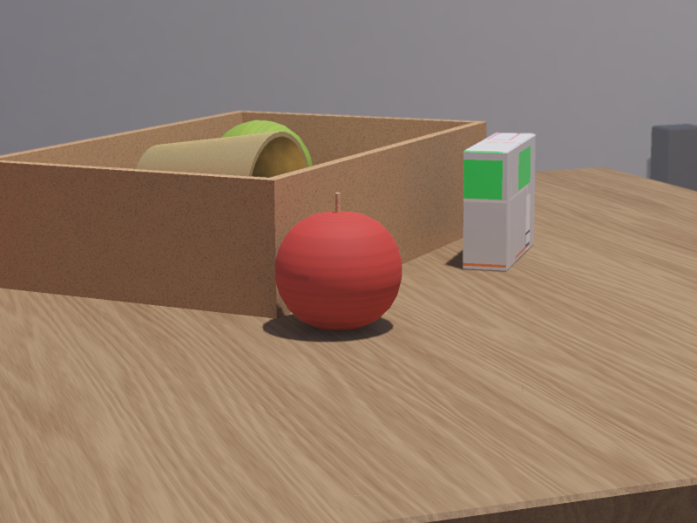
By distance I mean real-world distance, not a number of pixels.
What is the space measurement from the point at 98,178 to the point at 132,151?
0.171 m

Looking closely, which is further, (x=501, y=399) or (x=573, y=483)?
(x=501, y=399)

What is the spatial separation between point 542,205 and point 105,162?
0.354m

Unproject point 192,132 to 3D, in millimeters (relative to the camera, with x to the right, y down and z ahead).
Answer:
(-110, -92, 1102)

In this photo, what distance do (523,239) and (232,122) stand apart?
26.6 cm

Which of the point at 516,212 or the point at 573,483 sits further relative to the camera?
the point at 516,212

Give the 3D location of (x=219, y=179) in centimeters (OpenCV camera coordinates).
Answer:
(-6.9, -4.4, 83.4)

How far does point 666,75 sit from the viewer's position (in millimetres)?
3918

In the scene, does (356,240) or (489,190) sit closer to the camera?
(356,240)

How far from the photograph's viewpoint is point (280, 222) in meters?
0.829

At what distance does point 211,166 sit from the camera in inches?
36.93

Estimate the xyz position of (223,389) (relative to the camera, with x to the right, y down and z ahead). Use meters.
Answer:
(-0.056, 0.058, 0.701)

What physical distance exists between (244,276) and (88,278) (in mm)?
104

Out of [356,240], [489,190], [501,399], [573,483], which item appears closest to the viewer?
[573,483]

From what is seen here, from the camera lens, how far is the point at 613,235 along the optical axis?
3.481 feet

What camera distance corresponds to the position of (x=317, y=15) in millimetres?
4437

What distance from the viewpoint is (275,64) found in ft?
14.904

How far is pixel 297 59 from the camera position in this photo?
449.9cm

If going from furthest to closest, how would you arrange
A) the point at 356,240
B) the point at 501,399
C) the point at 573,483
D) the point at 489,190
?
the point at 489,190 > the point at 356,240 > the point at 501,399 > the point at 573,483

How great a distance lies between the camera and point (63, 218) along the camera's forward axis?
88.6 cm

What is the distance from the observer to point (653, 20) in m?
3.911

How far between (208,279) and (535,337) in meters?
0.184

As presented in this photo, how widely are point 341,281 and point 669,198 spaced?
1.682 feet
